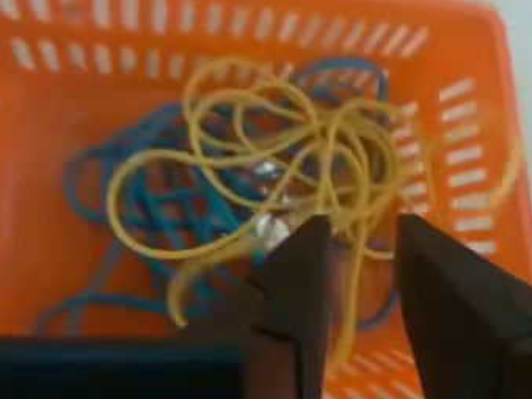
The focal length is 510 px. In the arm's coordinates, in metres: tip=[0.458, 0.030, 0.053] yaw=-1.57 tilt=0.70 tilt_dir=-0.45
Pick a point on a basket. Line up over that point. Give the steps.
Basket: at (36, 35)
Going straight down, the gripper lands at: (277, 250)
Error right in the image ≈ -0.076 m
Error up in the image ≈ 0.053 m
Image right, in the arm's axes = (cos(yaw), sin(yaw)) = (cos(-1.57), sin(-1.57)) = (0.001, -1.000)
Image up, in the arm's axes = (-sin(yaw), cos(yaw)) = (1.000, 0.001)
Move = error right × image right + error up × image up = -0.076 × (0.001, -1.000) + 0.053 × (1.000, 0.001) = (0.053, 0.076) m
Target = tip + move = (0.458, 0.030) + (0.053, 0.076) = (0.511, 0.106) m
Distance to move = √(0.053² + 0.076²) = 0.093 m
Lined up already (within 0.02 m)? 0.093 ≥ 0.02, so no
